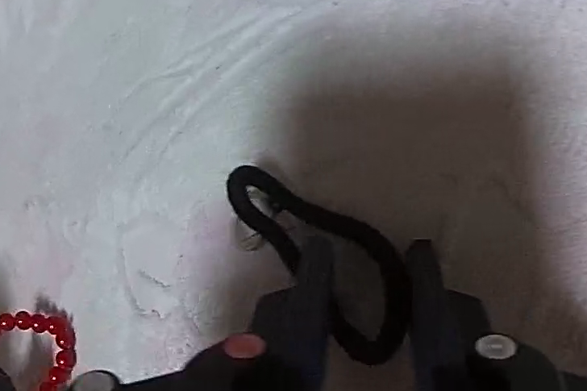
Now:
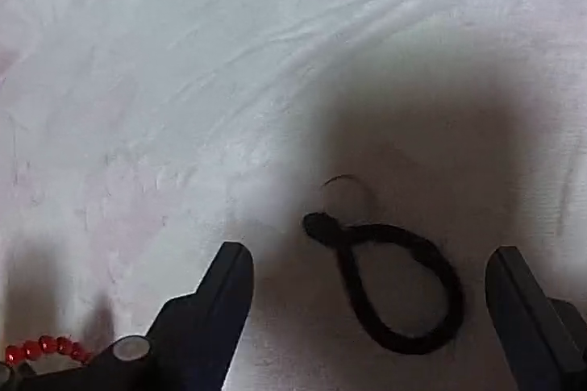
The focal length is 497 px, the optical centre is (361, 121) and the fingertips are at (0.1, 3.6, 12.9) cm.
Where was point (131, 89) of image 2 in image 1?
[51, 125]
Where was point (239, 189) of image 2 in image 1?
[125, 240]
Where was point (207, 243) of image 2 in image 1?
[104, 294]
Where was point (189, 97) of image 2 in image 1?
[89, 139]
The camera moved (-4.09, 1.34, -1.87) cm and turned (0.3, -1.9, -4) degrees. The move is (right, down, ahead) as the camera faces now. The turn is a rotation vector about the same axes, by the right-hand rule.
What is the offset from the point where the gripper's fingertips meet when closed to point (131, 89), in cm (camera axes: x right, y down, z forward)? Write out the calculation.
In image 1: (51, 125)
Lens distortion: too large to triangulate
Depth by eye ≈ 28.9 cm
Right of the camera ≈ -14.5 cm
Down from the camera ≈ -2.0 cm
Offset = (right, down, depth) − fingertips = (-14.5, -2.0, 28.9) − (0.1, 3.6, 12.9) = (-14.6, -5.6, 16.0) cm
If I closed now, would that point be between the fingertips? no
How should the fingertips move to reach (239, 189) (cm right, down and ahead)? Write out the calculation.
In image 1: (125, 240)
Lens distortion: too large to triangulate
Depth by eye ≈ 20.5 cm
Right of the camera ≈ -5.2 cm
Down from the camera ≈ 2.9 cm
Offset = (right, down, depth) − fingertips = (-5.2, 2.9, 20.5) − (0.1, 3.6, 12.9) = (-5.3, -0.7, 7.6) cm
If I closed now, would that point be between the fingertips? no
